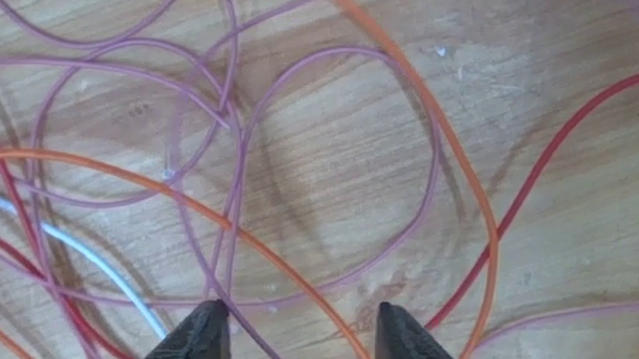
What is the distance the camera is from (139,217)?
0.185 m

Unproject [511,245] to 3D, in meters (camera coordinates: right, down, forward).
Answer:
(0.047, 0.016, 0.191)

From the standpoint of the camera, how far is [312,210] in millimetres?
187

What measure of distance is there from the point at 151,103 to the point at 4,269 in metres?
0.054

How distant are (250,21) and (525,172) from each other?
2.90 inches

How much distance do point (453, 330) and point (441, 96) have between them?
0.058m

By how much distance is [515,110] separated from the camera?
18.6 cm

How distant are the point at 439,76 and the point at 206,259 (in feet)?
0.229

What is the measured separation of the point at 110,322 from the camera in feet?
0.619

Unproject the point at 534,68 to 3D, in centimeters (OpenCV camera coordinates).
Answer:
(5.0, -2.6, 18.4)

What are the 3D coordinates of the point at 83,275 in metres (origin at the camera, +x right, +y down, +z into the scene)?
(-0.057, 0.023, 0.186)

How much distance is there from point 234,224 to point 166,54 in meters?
0.042

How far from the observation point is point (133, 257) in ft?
0.612

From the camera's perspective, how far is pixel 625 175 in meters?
0.189

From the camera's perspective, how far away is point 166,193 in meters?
0.175

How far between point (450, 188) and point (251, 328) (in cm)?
5.9

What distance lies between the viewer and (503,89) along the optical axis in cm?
18.5

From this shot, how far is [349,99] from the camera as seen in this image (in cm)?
18.4
